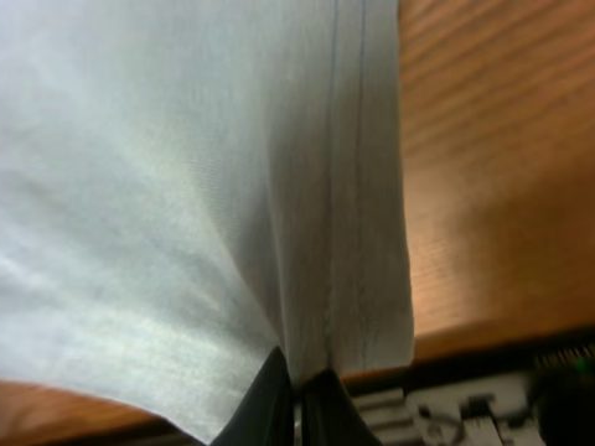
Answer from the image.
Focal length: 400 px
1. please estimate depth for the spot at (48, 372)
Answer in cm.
Approximately 33.5 cm.
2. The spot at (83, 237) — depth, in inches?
The depth is 10.7 in.
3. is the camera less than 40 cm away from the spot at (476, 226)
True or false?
True.
